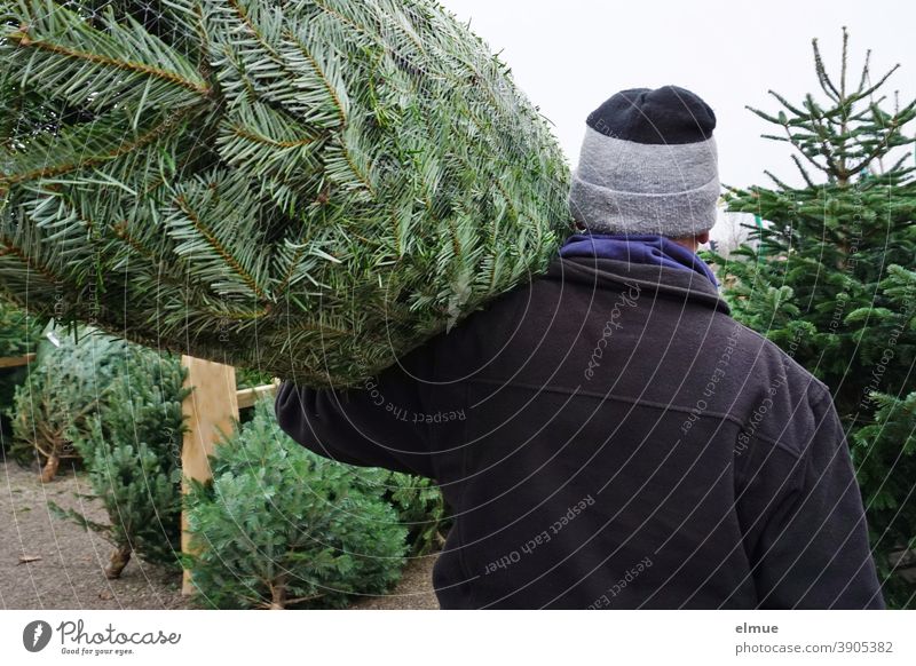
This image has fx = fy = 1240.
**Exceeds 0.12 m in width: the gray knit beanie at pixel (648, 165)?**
yes

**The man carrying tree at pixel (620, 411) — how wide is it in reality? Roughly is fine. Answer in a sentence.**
The width across the man carrying tree at pixel (620, 411) works out to 0.6 m.

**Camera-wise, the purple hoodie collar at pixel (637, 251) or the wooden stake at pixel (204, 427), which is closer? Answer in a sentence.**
Of the purple hoodie collar at pixel (637, 251) and the wooden stake at pixel (204, 427), the one in front from the camera's view is the purple hoodie collar.

